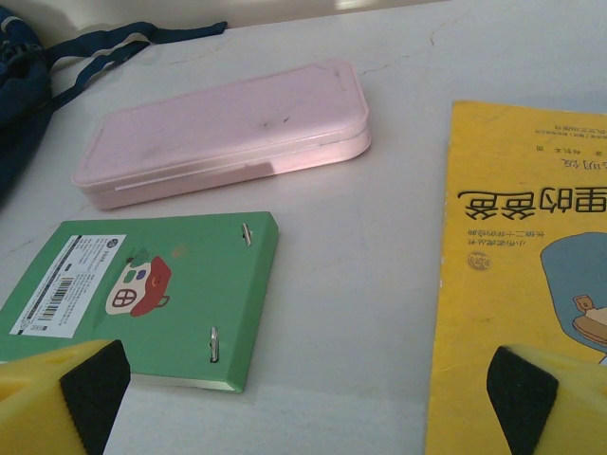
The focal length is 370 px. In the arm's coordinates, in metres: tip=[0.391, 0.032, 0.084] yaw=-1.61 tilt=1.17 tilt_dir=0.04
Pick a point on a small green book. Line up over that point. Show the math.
Small green book: at (172, 286)
Where the gripper would land: (339, 424)
Offset right in the image ≈ -0.079 m
Offset up in the image ≈ 0.063 m
Image right, in the arm's axes = (cos(yaw), sin(yaw)) = (cos(-1.61), sin(-1.61)) = (-0.039, -0.999)
Image up, in the arm's axes = (-sin(yaw), cos(yaw)) = (0.999, -0.039)
Move = offset right * image right + offset up * image up = -0.079 * (-0.039, -0.999) + 0.063 * (0.999, -0.039) = (0.066, 0.076) m
New position = tip + move = (0.391, 0.032) + (0.066, 0.076) = (0.457, 0.108) m
Length of the move = sqrt(0.066^2 + 0.076^2) = 0.101 m
Already lined up (within 0.02 m)? 0.101 >= 0.02, so no
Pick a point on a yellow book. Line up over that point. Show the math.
Yellow book: at (524, 269)
Where the gripper would land: (339, 424)
Offset right in the image ≈ 0.083 m
Offset up in the image ≈ 0.053 m
Image right, in the arm's axes = (cos(yaw), sin(yaw)) = (cos(-1.61), sin(-1.61)) = (-0.039, -0.999)
Image up, in the arm's axes = (-sin(yaw), cos(yaw)) = (0.999, -0.039)
Move = offset right * image right + offset up * image up = 0.083 * (-0.039, -0.999) + 0.053 * (0.999, -0.039) = (0.050, -0.085) m
New position = tip + move = (0.391, 0.032) + (0.050, -0.085) = (0.441, -0.053) m
Length of the move = sqrt(0.050^2 + (-0.085)^2) = 0.099 m
Already lined up (within 0.02 m)? 0.099 >= 0.02, so no
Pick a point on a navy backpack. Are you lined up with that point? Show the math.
Navy backpack: at (28, 103)
Where the gripper would land: (339, 424)
Offset right in the image ≈ -0.270 m
Offset up in the image ≈ 0.272 m
Image right, in the arm's axes = (cos(yaw), sin(yaw)) = (cos(-1.61), sin(-1.61)) = (-0.039, -0.999)
Image up, in the arm's axes = (-sin(yaw), cos(yaw)) = (0.999, -0.039)
Move = offset right * image right + offset up * image up = -0.270 * (-0.039, -0.999) + 0.272 * (0.999, -0.039) = (0.282, 0.259) m
New position = tip + move = (0.391, 0.032) + (0.282, 0.259) = (0.673, 0.291) m
Length of the move = sqrt(0.282^2 + 0.259^2) = 0.383 m
Lined up (within 0.02 m)? 0.383 >= 0.02, so no
